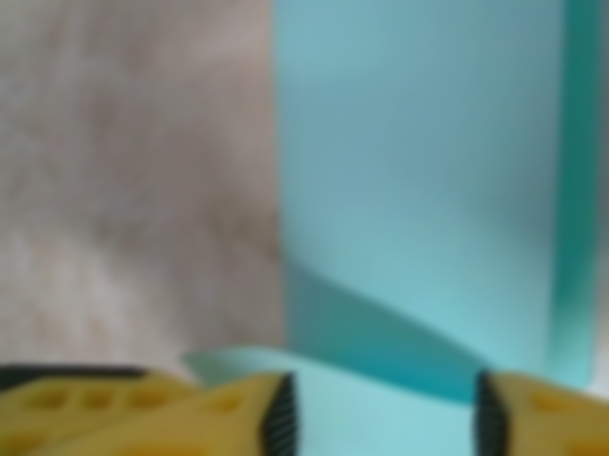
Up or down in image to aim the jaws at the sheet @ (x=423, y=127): Up
